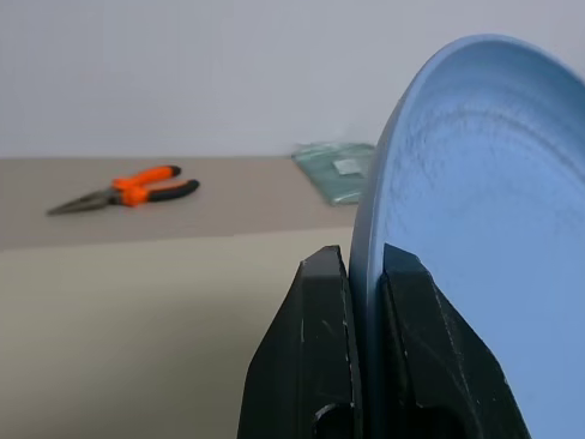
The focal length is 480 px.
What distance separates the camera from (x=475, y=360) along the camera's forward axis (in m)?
0.064

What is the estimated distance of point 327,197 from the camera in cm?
59.3

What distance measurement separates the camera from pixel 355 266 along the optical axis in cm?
8.2

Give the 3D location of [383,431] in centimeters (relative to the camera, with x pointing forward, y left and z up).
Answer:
(6.8, -1.3, -3.1)

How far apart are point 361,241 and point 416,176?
0.054 m

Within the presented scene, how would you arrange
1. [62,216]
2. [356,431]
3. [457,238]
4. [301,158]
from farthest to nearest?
[301,158]
[62,216]
[457,238]
[356,431]

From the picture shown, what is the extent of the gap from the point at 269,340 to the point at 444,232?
7.9 centimetres

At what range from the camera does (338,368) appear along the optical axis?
6.2 cm

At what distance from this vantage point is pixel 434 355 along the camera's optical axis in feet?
0.209

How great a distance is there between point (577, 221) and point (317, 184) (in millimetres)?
451

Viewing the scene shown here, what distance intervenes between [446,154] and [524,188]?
0.045 metres

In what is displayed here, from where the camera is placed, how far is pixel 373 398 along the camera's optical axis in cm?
7.1

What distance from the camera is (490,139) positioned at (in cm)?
15.9

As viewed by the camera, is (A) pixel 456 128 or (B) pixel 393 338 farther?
(A) pixel 456 128

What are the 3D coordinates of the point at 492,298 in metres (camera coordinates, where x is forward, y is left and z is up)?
(0.136, -0.058, -0.023)

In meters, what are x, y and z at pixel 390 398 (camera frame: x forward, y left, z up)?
(0.066, -0.014, -0.025)

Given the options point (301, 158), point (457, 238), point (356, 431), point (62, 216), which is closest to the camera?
point (356, 431)

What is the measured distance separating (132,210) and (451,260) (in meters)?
0.427

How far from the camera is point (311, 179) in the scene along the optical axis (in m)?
0.634

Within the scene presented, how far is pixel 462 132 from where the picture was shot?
0.148 meters

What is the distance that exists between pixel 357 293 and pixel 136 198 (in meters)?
0.466

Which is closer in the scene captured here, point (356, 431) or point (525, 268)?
point (356, 431)

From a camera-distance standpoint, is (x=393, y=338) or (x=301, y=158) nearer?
(x=393, y=338)
